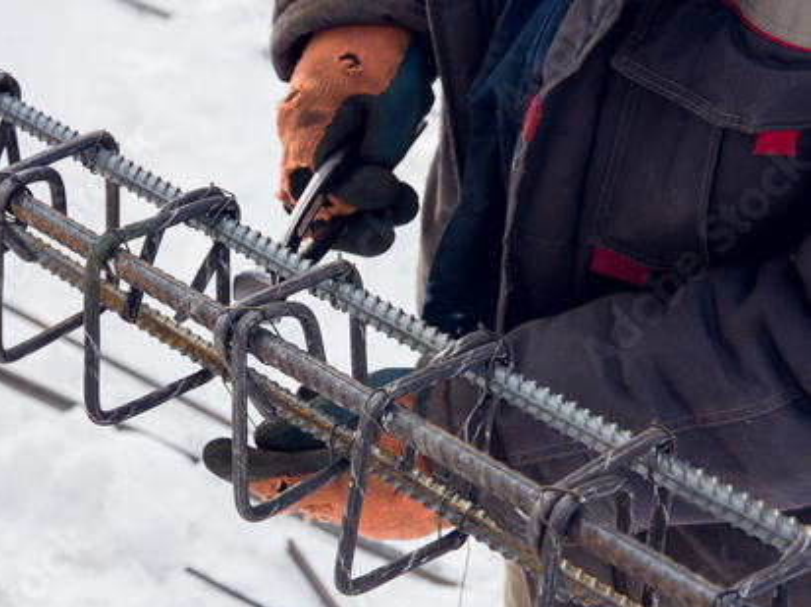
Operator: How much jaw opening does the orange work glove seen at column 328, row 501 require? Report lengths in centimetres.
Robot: 12 cm
